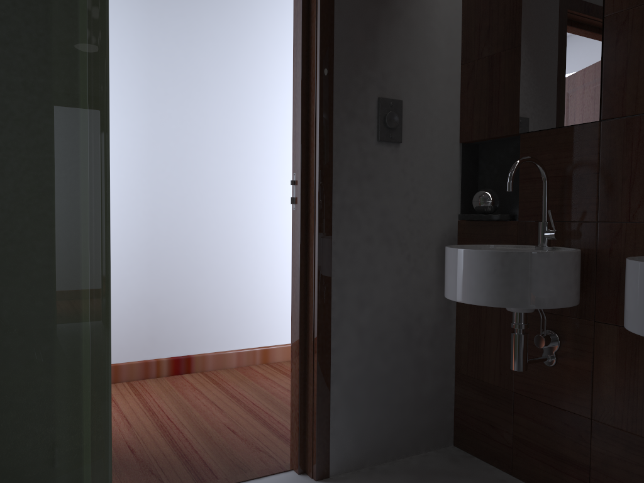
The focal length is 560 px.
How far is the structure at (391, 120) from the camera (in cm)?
211.6
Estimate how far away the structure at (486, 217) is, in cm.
217.8
